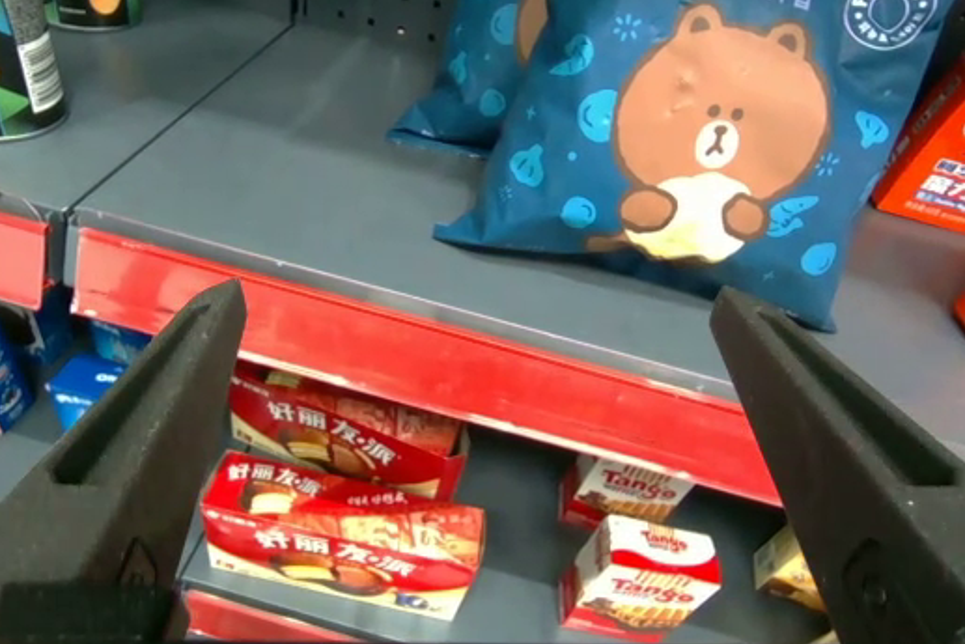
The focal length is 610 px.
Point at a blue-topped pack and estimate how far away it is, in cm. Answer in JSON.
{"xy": [713, 103], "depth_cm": 23.3}
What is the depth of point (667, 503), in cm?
56.5
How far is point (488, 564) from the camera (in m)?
0.575
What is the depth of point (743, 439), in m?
0.263
